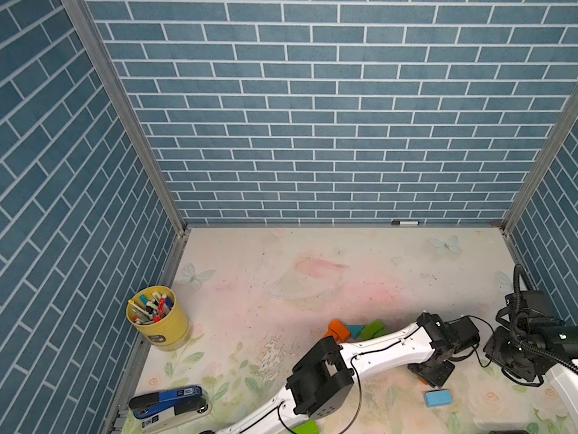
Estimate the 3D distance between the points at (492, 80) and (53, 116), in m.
1.00
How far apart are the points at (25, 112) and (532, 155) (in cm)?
125.8
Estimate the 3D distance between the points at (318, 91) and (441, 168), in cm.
45.4
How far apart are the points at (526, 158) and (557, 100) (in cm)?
17.7
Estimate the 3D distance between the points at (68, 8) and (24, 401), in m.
0.80
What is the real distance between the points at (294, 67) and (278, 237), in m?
0.54
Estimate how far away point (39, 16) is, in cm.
67.4
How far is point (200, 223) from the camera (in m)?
1.28
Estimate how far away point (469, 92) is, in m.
0.91
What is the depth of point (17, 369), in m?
0.61
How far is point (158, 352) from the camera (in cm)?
93.2
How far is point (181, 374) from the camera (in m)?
0.89
